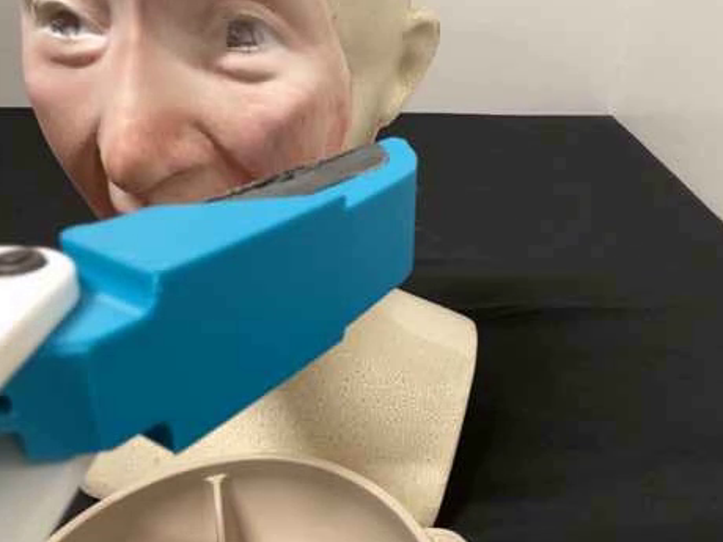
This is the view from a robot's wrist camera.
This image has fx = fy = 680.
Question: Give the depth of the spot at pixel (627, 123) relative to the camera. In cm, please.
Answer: Around 94 centimeters.

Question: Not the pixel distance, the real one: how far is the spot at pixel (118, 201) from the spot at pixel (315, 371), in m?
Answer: Around 0.15 meters.

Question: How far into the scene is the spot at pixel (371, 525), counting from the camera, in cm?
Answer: Around 32 centimeters.

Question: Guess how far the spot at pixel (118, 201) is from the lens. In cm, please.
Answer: Around 23 centimeters.

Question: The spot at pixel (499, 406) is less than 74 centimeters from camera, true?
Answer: Yes.

